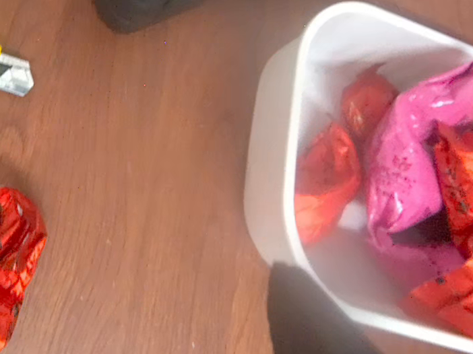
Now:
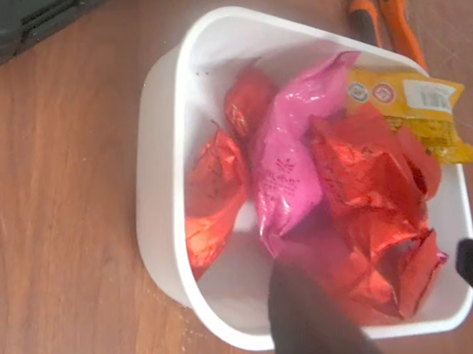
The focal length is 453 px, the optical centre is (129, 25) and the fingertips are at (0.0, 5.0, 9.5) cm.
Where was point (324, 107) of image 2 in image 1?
[451, 115]
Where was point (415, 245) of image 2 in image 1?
out of view
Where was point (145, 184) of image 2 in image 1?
[255, 159]
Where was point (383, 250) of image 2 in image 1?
out of view
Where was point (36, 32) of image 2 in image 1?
[176, 0]
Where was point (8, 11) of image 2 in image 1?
out of view
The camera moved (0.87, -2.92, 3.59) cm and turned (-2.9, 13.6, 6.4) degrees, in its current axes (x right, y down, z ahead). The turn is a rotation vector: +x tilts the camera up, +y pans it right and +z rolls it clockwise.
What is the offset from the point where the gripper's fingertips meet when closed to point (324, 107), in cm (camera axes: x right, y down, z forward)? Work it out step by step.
Match in image 1: (451, 115)
Lens distortion: small
Without the rotation = (451, 115) rotated by (2.9, -13.6, -6.4) degrees = (314, 56)
Shift in y = 56 - 107 = -51 px
Pixels from centre = 56 - 25 = 31 px
Depth = (focal length * move down - pixels from centre * move ahead) / shift = (453 * (-2.92) - 31 * 3.59) / (-51) = (-1322.76 - 111.29) / (-51) = -1434.05 / (-51) = 28.1 cm
Right of the camera ≈ 12.1 cm
Down from the camera ≈ 4.8 cm
Offset = (right, down, depth) - fingertips = (12.1, 4.8, 28.1) - (0.0, 5.0, 9.5) = (12.1, -0.2, 18.6) cm
Between the fingers? no
